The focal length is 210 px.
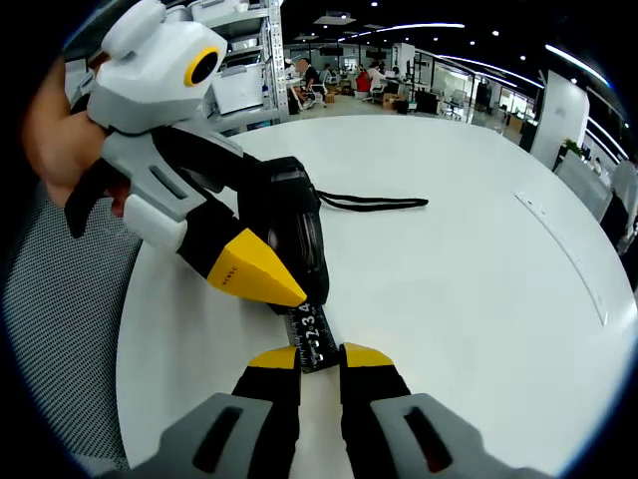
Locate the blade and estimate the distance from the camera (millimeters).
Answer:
(312,333), 119 millimeters

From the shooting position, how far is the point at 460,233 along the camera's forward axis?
186 mm

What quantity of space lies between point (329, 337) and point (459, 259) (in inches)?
5.32

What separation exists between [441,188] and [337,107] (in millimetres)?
4153

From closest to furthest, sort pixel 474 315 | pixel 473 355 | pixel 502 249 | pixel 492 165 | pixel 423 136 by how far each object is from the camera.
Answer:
1. pixel 473 355
2. pixel 474 315
3. pixel 502 249
4. pixel 492 165
5. pixel 423 136

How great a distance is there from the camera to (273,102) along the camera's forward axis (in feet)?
2.804

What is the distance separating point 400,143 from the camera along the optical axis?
0.351 metres

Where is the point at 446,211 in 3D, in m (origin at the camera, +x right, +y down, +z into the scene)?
(0.141, -0.041, 0.209)

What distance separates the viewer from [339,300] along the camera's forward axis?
0.146 meters

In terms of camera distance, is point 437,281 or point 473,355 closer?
point 473,355

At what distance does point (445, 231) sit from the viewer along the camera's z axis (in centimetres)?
18.9

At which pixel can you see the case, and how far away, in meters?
(290,225), 0.107 meters

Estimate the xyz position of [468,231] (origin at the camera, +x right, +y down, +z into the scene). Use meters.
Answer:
(0.156, -0.017, 0.187)

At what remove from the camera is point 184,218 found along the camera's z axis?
7.6 centimetres

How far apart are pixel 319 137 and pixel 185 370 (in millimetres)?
411

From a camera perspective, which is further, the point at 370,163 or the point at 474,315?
the point at 370,163

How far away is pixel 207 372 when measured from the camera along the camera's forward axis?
109 mm

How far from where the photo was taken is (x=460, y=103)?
3.465 meters

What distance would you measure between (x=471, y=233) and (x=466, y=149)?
0.326 m
